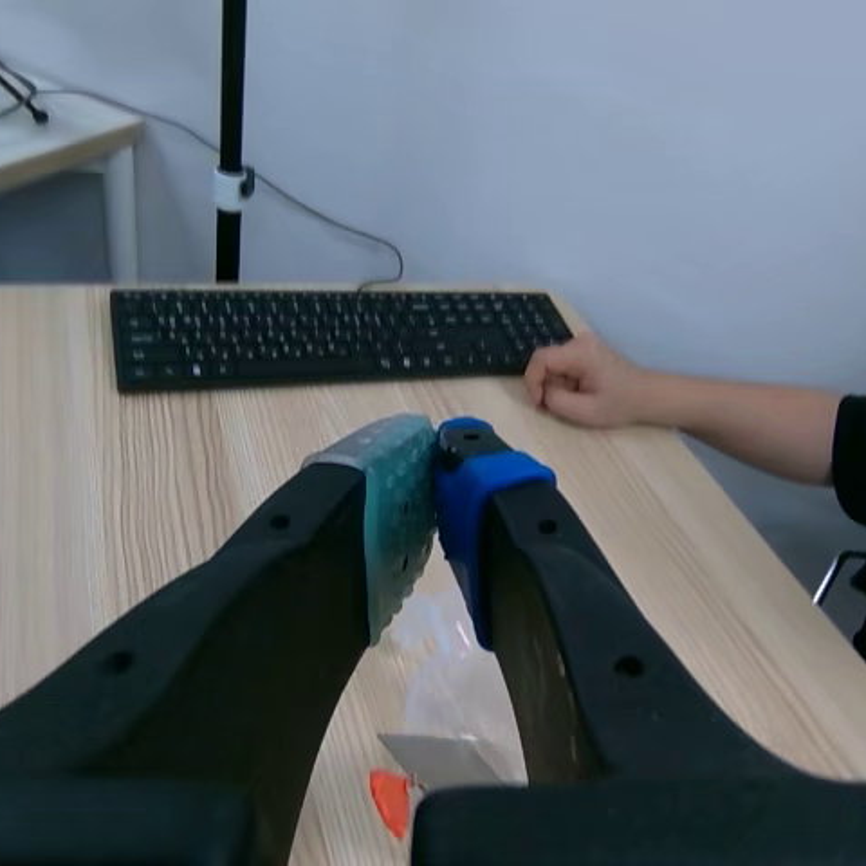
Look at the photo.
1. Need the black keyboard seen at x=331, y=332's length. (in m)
0.407 meters
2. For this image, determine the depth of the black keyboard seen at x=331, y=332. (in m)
0.609 meters
